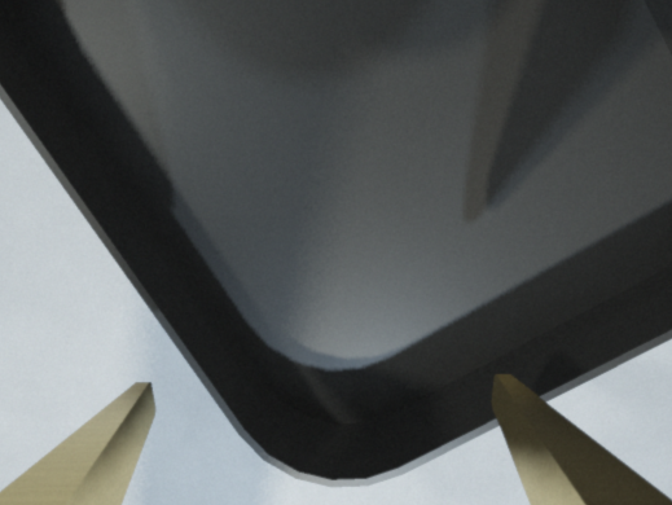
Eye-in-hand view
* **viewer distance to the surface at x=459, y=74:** 0.18 metres.
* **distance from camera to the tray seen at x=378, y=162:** 0.18 metres.
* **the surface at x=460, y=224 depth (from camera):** 0.19 metres.
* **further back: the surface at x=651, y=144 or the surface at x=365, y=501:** The surface at x=365, y=501.
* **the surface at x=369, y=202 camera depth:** 0.19 metres.
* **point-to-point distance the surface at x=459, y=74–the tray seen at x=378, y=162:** 0.04 metres.
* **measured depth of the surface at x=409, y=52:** 0.18 metres.
